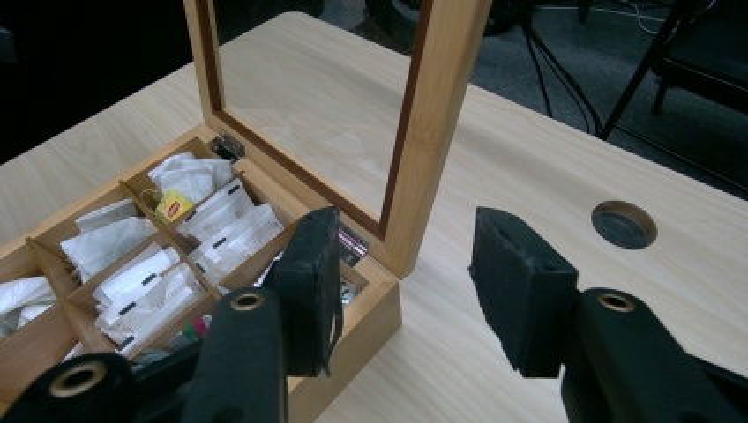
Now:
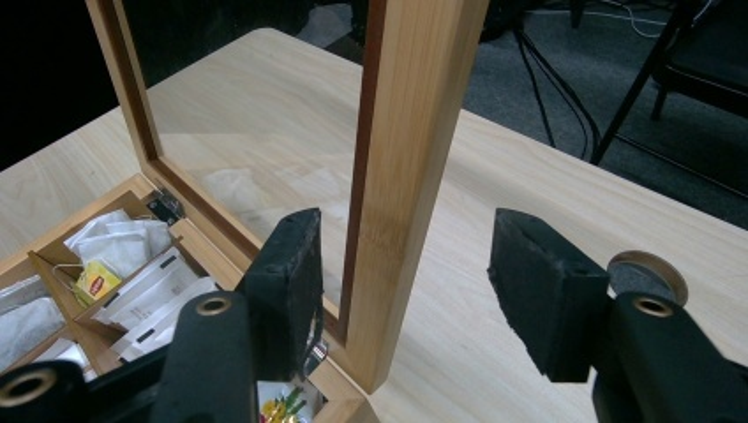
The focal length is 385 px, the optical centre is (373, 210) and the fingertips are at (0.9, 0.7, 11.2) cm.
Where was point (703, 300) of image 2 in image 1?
[669, 238]
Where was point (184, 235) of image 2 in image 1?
[245, 169]
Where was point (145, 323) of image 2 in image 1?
[214, 238]
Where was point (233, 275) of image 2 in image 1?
[288, 198]
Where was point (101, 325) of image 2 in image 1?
[181, 237]
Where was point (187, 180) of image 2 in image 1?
[249, 126]
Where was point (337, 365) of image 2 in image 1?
[376, 260]
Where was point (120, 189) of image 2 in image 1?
[188, 136]
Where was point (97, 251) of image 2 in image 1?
[174, 181]
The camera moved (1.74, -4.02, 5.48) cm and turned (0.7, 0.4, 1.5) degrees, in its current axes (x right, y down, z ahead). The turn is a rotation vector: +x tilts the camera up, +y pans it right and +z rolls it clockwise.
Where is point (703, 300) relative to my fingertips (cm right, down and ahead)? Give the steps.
Same point in image 1: (669, 238)
Lens distortion: small
With the camera's turn undone = (669, 238) rotated by (-0.7, -0.4, -1.5) degrees = (666, 235)
Parallax in y = 235 − 300 = -65 px
Pixels from centre = 235 − 210 = 25 px
Depth = (focal length × move down − pixels from centre × move ahead) / parallax = (385 × (-4.02) − 25 × 5.48) / (-65) = (-1547.7 − 137) / (-65) = -1684.7 / (-65) = 25.9 cm
Right of the camera ≈ 22.4 cm
Down from the camera ≈ 6.1 cm
Offset = (right, down, depth) − fingertips = (22.4, 6.1, 25.9) − (0.9, 0.7, 11.2) = (21.5, 5.4, 14.7) cm
Between the fingers? no
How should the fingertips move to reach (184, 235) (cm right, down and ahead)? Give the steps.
Same point in image 1: (245, 169)
Lens distortion: small
With the camera's turn undone = (245, 169) rotated by (-0.7, -0.4, -1.5) degrees = (241, 177)
Parallax in y = 177 − 235 = -58 px
Pixels from centre = 177 − 210 = -33 px
Depth = (focal length × move down − pixels from centre × move ahead) / parallax = (385 × (-4.02) − (-33) × 5.48) / (-58) = (-1547.7 − (-180.84)) / (-58) = -1366.86 / (-58) = 23.6 cm
Right of the camera = (x − centre x) × depth / focal length = (184 − 373) × 23.6 / 385 = -11.6 cm
Down from the camera = (y − centre y) × depth / focal length = (235 − 210) × 23.6 / 385 = 1.5 cm
Offset = (right, down, depth) − fingertips = (-11.6, 1.5, 23.6) − (0.9, 0.7, 11.2) = (-12.5, 0.8, 12.4) cm
Between the fingers? no
